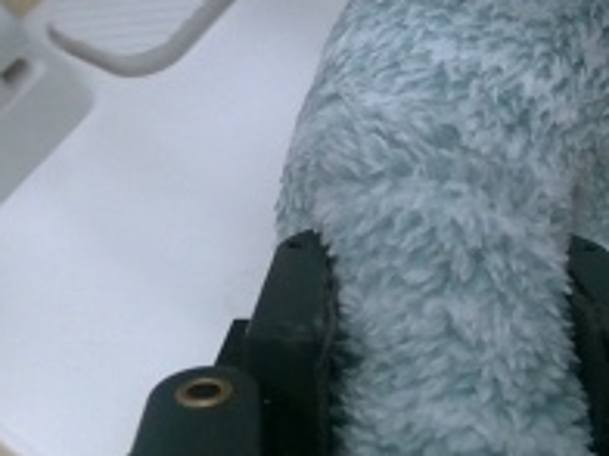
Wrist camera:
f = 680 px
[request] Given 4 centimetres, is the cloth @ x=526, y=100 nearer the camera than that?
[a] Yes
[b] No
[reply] b
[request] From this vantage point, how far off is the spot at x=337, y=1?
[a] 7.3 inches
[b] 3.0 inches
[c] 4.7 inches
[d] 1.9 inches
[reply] a
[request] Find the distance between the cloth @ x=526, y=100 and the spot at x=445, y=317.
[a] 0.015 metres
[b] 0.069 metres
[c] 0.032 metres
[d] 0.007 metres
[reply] c
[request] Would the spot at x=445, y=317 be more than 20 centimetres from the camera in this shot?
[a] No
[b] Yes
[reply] a
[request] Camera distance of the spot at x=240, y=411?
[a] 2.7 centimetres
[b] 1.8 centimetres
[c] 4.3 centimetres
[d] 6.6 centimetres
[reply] d
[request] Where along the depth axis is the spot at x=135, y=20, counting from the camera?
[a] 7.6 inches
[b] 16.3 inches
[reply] a
